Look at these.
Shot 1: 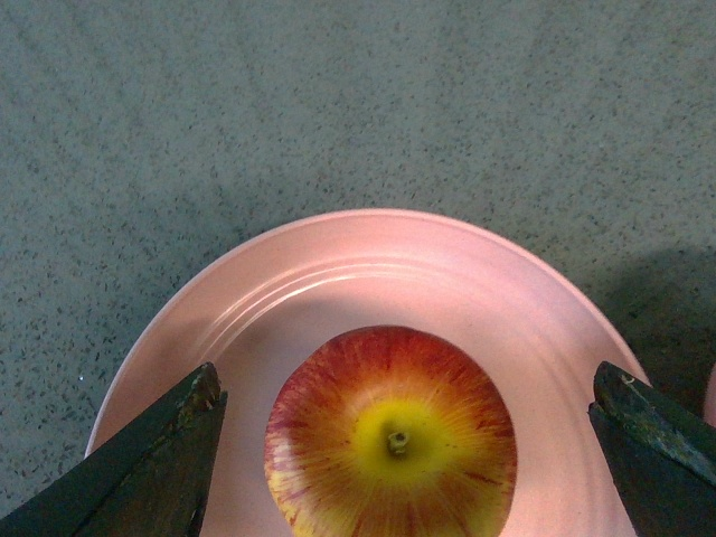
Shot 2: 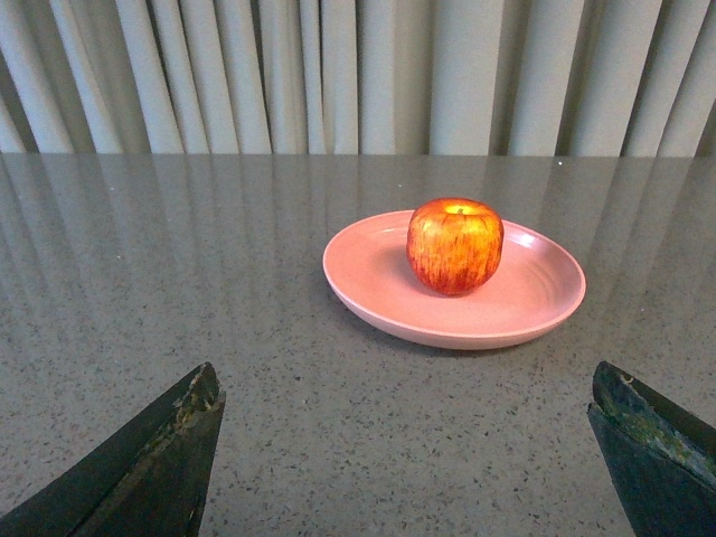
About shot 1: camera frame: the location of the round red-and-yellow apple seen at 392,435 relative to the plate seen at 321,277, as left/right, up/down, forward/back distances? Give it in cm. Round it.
2 right; 4 down; 8 back
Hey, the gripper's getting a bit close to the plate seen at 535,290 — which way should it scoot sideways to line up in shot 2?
right
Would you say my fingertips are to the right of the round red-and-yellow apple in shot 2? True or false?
False.
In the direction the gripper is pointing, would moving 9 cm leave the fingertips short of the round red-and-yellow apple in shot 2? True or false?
True.
